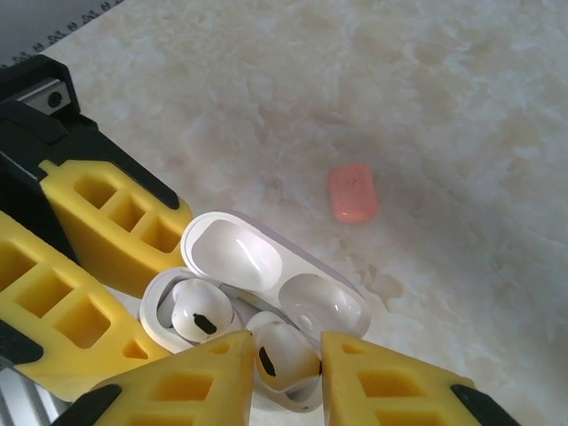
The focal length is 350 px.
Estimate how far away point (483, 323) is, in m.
0.31
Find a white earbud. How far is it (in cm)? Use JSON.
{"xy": [196, 308], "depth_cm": 8.6}
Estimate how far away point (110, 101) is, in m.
0.43
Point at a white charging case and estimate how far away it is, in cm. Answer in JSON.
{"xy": [229, 250], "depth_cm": 9.8}
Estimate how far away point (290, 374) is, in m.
0.09
